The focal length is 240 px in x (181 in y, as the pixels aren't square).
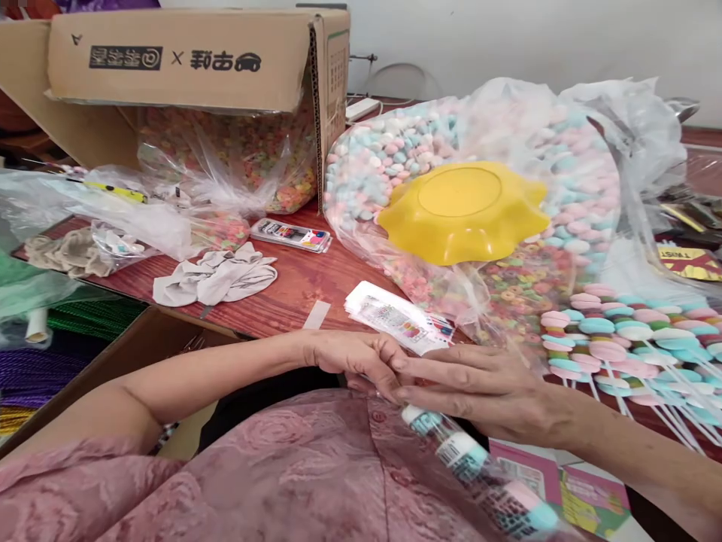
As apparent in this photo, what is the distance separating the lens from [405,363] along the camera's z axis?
19.9 centimetres

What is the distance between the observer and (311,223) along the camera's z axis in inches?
19.14

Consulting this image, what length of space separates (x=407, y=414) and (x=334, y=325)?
0.594 ft

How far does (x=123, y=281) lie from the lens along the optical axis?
35.4 cm

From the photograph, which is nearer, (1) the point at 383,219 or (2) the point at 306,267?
(2) the point at 306,267

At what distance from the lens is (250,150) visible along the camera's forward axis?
0.469 metres

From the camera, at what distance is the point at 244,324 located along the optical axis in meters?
0.340

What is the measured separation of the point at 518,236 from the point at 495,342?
0.698ft

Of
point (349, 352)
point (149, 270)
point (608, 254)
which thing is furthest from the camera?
point (608, 254)

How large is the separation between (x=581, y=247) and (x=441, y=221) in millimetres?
219

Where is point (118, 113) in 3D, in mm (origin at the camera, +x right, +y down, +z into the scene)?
(-467, -406, 385)

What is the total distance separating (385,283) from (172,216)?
13.61 inches

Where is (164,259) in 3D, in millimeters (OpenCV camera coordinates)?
(-372, -29, 388)

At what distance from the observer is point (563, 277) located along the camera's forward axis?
16.08 inches

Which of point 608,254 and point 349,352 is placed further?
point 608,254

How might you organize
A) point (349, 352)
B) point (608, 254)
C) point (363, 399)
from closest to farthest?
point (349, 352), point (363, 399), point (608, 254)

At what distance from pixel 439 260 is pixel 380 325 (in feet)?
0.600

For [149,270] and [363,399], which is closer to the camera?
[363,399]

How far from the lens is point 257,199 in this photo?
415mm

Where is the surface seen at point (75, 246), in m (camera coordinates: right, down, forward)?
(-0.521, -0.060, 0.346)

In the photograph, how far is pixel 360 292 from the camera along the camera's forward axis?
0.398 meters

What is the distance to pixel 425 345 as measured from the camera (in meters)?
0.360

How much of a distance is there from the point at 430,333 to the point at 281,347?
8.96 inches
